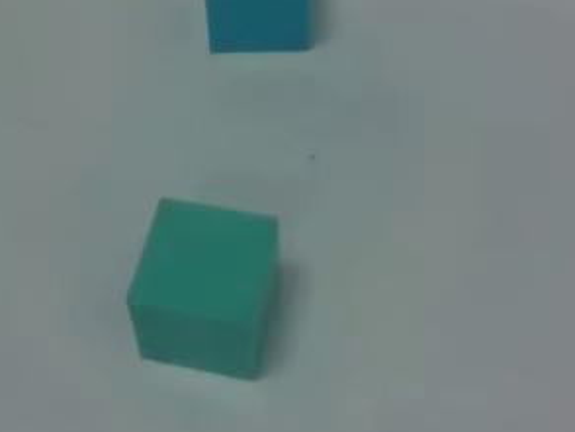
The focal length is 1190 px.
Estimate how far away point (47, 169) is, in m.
0.45
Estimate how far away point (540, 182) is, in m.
0.44
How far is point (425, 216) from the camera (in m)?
0.43
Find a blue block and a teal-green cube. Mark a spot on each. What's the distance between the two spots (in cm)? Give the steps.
Blue block: at (259, 2), depth ≈ 45.9 cm
Teal-green cube: at (202, 296), depth ≈ 36.3 cm
Gap across the image ≈ 10.7 cm
Depth gap = 45.9 - 36.3 = 9.6 cm
Distance = √(gap across the image² + depth gap²) = √(10.7² + 9.6²) = 14.4 cm
